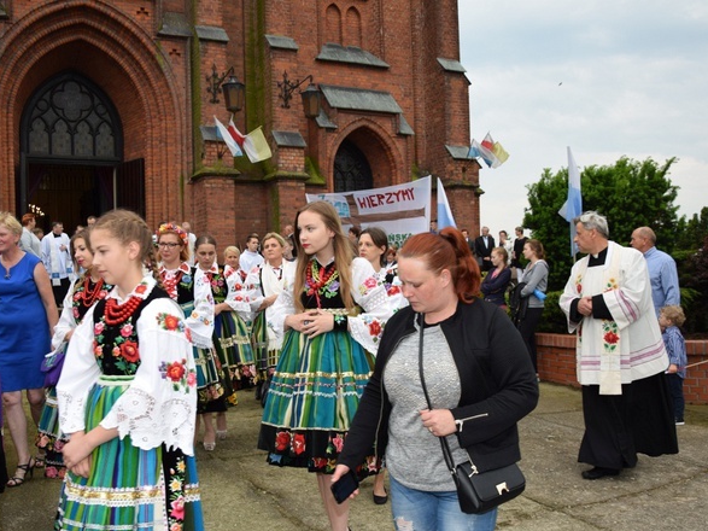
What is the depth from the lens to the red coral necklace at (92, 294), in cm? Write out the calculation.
Edges: (102, 279), (82, 305)
Real size across the view ≈ 22.0 cm
Size in the image = √((102 - 82)² + (305 - 279)²) = 33 px
Focal length ≈ 730 px
Depth = focal length · real size / size in the image = 730 · 22.0 / 33 = 486.7 cm
